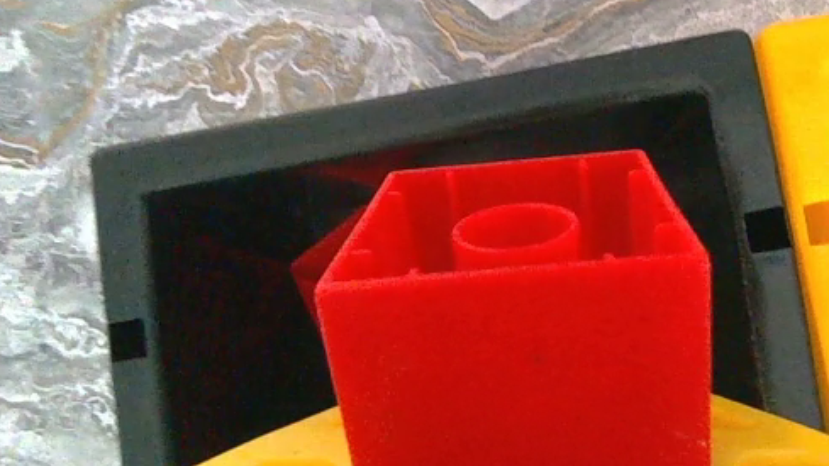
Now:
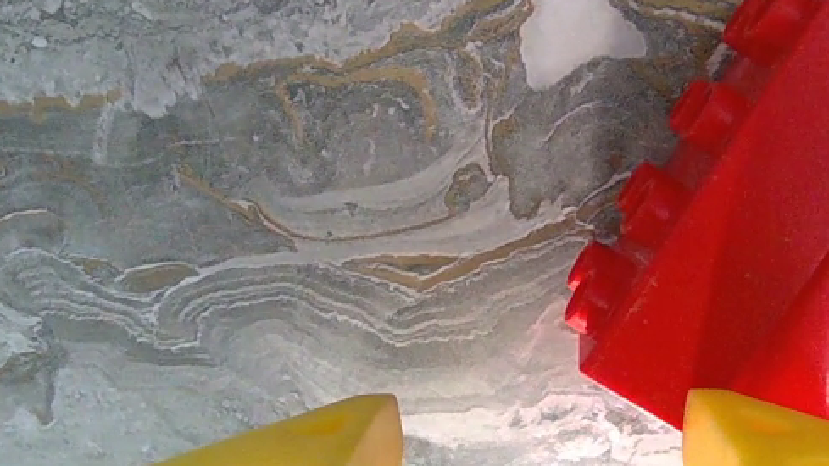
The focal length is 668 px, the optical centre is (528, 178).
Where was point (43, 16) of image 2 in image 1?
out of view
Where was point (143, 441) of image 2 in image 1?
out of view
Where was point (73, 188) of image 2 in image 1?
out of view
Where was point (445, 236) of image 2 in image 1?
out of view
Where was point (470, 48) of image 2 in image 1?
out of view
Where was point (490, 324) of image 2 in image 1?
out of view
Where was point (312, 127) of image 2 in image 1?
out of view
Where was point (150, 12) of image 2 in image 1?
out of view
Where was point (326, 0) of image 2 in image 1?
out of view
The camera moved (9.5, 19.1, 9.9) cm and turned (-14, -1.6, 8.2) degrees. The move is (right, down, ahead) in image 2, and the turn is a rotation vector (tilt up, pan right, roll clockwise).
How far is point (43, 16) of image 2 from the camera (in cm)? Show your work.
In image 1: out of view, so can't triangulate
Estimated depth ≈ 12.4 cm
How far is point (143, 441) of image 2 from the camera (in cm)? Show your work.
In image 1: out of view, so can't triangulate
Estimated depth ≈ 13.7 cm
